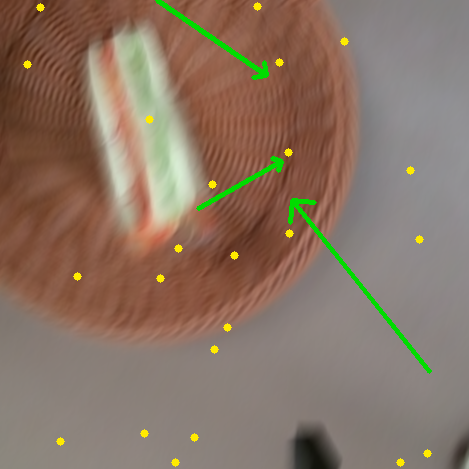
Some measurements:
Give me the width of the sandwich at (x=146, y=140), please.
5.2 centimeters
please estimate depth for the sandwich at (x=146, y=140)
34.6 centimeters
